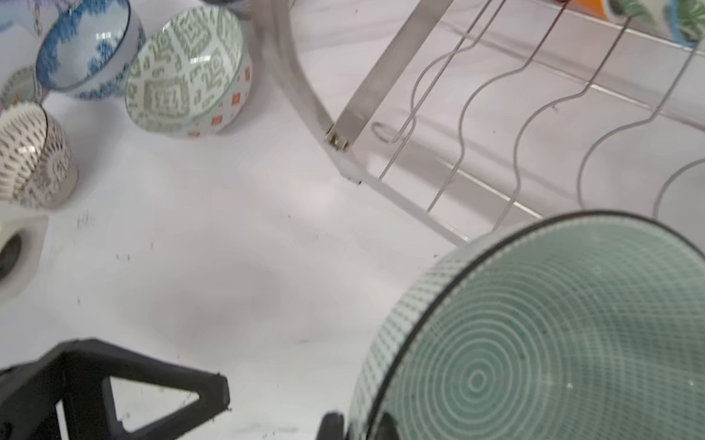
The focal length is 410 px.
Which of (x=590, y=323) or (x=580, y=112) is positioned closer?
(x=590, y=323)

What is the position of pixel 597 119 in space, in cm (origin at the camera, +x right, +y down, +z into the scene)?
(16.2, -6.3, 26.6)

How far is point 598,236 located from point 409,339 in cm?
5.8

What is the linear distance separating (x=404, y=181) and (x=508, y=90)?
9.7 centimetres

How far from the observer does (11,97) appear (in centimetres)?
50.8

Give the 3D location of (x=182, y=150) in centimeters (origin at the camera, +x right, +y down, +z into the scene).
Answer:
(-16.1, -6.3, 38.4)

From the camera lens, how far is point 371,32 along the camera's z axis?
0.355 meters

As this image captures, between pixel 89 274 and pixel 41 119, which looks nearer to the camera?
pixel 89 274

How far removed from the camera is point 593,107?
0.882ft

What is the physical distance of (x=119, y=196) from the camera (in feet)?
1.284

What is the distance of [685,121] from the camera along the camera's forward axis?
0.810 ft

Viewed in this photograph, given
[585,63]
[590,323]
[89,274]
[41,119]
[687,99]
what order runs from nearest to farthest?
1. [590,323]
2. [687,99]
3. [585,63]
4. [89,274]
5. [41,119]

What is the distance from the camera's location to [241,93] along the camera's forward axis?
1.070ft

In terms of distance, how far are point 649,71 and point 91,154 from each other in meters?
0.497

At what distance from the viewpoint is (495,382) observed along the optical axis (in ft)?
0.457

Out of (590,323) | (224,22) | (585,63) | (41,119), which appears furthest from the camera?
(41,119)

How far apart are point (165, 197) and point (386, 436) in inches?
13.55

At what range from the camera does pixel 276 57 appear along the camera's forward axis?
0.199 m

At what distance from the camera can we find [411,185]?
0.297m

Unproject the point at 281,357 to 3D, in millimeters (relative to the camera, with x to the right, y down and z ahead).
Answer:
(-50, 90, 289)

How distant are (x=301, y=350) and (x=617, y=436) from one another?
0.652 ft

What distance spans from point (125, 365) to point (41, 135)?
0.330 meters

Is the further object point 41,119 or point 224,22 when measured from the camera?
point 41,119
